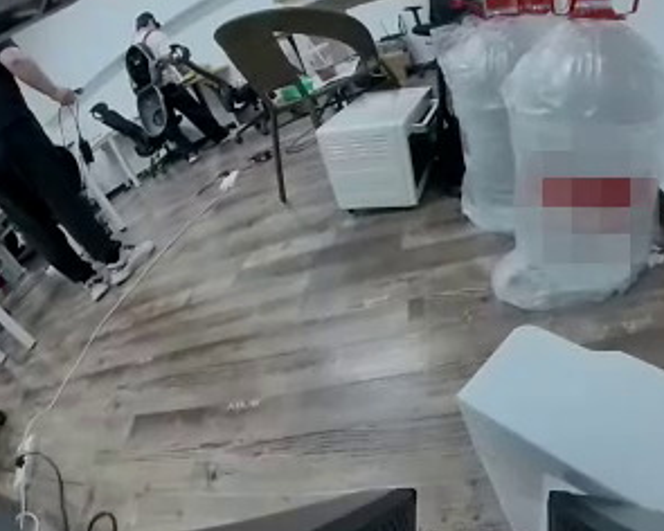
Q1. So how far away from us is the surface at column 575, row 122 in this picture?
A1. Roughly 369 millimetres

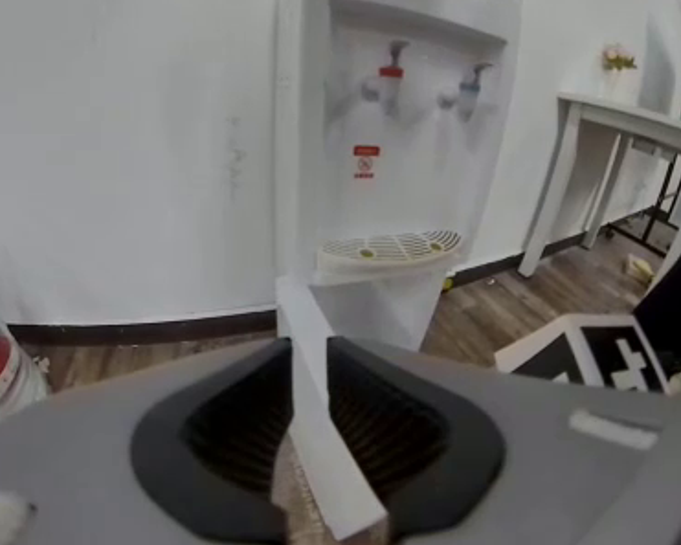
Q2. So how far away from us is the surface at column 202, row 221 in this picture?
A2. Roughly 547 millimetres

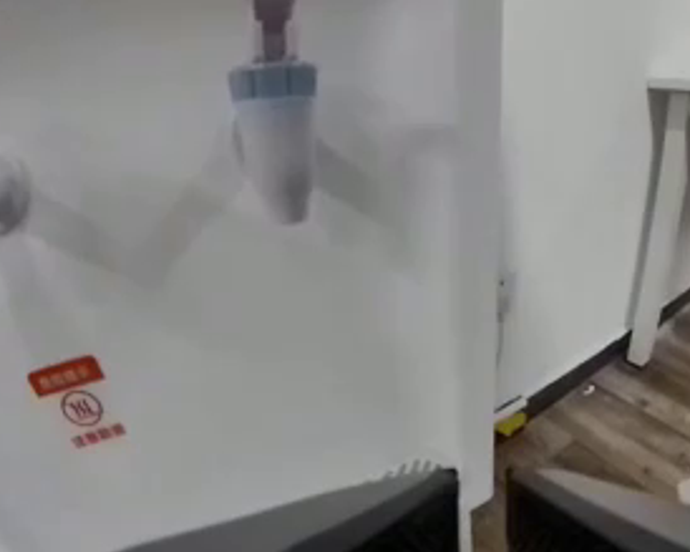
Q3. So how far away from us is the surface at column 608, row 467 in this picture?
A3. Roughly 578 millimetres

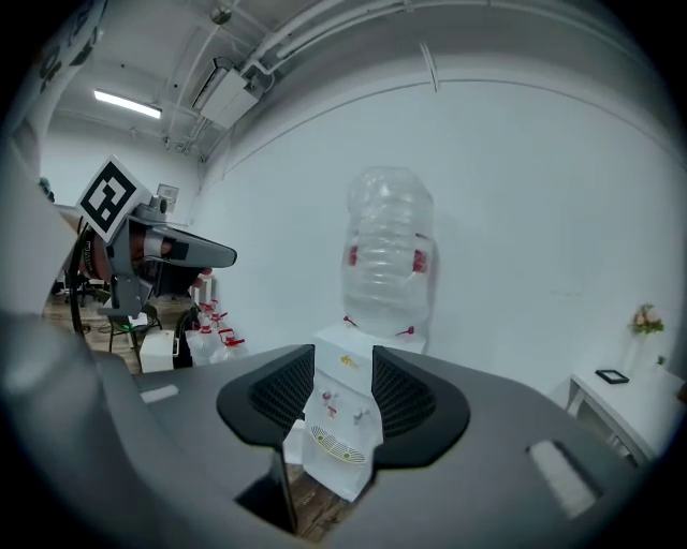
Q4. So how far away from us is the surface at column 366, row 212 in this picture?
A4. Roughly 402 millimetres

